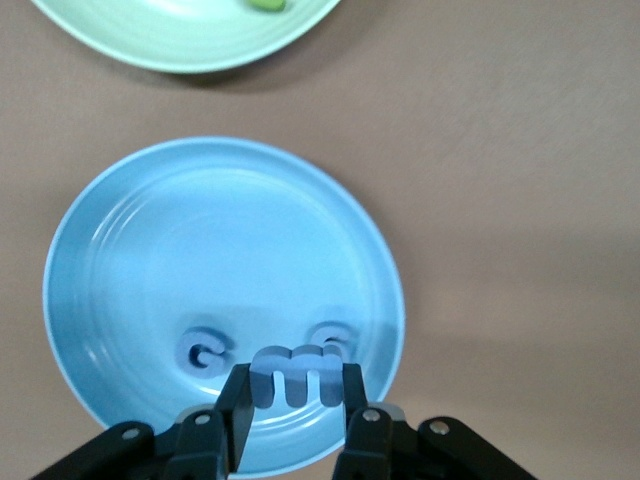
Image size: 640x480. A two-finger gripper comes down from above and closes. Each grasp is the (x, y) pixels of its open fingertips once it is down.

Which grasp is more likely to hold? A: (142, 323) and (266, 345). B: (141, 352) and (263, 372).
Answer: B

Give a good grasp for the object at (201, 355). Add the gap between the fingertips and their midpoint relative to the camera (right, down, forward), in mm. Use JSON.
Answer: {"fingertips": [[199, 399], [207, 300]], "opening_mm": 67, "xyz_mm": [-72, 67, 234]}

